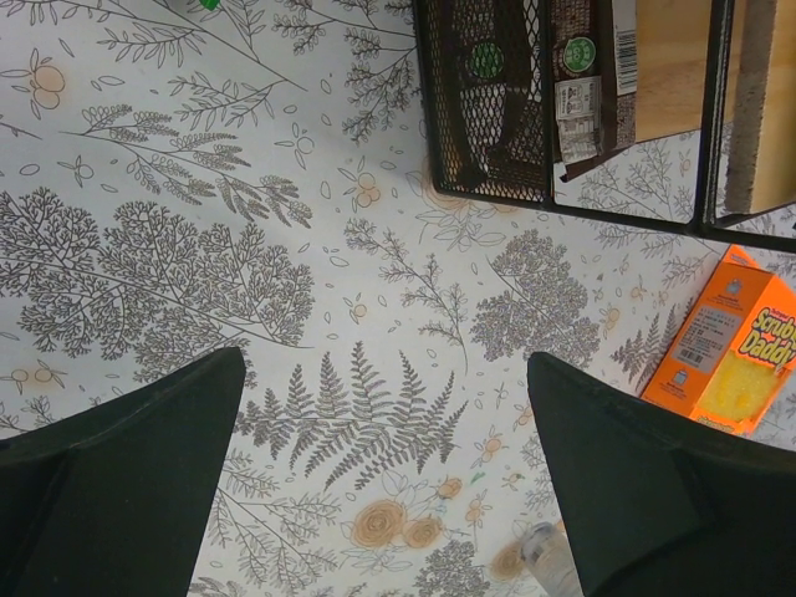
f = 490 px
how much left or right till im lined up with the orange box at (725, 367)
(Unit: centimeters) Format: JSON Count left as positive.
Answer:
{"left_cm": -26.0}
